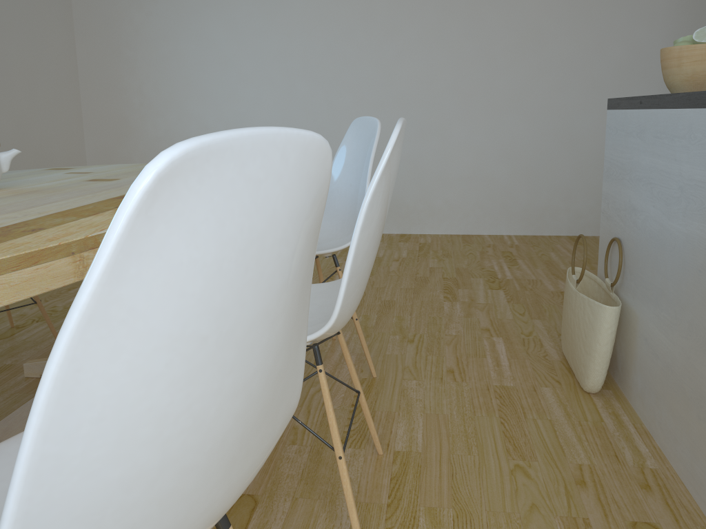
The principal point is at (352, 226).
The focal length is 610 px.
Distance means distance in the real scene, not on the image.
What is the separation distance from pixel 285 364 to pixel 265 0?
425 cm

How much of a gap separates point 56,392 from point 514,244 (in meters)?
4.02

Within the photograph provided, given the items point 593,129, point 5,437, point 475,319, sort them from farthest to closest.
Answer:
1. point 593,129
2. point 475,319
3. point 5,437

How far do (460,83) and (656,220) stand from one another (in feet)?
9.45

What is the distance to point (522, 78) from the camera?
14.3ft

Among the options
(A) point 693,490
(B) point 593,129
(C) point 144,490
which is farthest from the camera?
(B) point 593,129

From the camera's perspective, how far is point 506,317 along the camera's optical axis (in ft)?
8.96

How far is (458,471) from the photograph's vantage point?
1.57 meters

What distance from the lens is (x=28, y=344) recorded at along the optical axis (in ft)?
8.22

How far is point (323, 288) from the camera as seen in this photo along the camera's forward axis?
156cm

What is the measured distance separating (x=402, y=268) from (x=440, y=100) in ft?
4.79

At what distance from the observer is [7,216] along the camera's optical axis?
1.17m

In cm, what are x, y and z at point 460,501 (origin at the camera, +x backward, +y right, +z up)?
(-145, 26, -65)

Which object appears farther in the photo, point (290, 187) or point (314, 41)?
point (314, 41)

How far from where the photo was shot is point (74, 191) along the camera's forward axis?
5.06ft

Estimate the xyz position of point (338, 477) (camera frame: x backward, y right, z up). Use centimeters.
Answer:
(-155, -4, -64)

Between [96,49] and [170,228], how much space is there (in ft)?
15.9

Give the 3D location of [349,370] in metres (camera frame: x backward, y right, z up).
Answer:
(-1.55, -0.01, -0.37)

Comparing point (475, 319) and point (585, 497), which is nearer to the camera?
point (585, 497)

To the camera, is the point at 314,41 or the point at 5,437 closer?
the point at 5,437

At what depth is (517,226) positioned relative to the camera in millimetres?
4537

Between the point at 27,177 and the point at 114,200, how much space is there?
30.4 inches

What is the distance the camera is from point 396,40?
4.41 m
